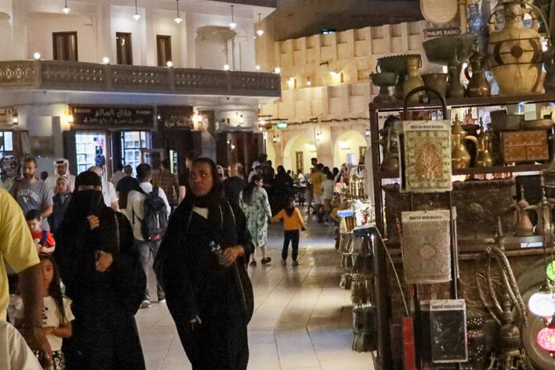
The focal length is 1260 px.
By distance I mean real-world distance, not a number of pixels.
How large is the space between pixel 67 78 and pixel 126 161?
3.99m

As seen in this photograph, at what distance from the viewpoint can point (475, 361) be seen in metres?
8.72

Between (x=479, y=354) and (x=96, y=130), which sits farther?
(x=96, y=130)

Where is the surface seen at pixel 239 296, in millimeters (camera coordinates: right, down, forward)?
(-231, 680, 7744)

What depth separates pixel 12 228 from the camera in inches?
204

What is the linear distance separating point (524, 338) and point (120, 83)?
96.6ft

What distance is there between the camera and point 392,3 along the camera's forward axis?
60.8 metres

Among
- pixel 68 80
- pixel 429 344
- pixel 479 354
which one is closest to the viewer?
pixel 429 344

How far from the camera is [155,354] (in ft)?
36.3

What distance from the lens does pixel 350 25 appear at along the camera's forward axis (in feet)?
191

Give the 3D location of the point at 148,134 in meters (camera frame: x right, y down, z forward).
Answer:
(-4.04, -1.60, 39.49)

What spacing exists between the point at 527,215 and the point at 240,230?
2.02m

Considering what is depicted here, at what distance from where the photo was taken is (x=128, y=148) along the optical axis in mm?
38930

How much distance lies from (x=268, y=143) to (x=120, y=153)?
55.2 ft

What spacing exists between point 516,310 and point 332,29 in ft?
161

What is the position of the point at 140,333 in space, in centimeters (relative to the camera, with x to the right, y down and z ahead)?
(-137, 148, 1261)

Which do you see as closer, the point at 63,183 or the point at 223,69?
the point at 63,183

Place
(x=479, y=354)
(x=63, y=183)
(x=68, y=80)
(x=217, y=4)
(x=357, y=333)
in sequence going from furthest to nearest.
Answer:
(x=217, y=4) → (x=68, y=80) → (x=63, y=183) → (x=357, y=333) → (x=479, y=354)

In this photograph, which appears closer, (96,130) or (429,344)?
(429,344)

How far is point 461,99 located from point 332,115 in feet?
136

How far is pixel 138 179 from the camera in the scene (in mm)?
15362

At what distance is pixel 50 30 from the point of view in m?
38.7

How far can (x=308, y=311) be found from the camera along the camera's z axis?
45.8 feet
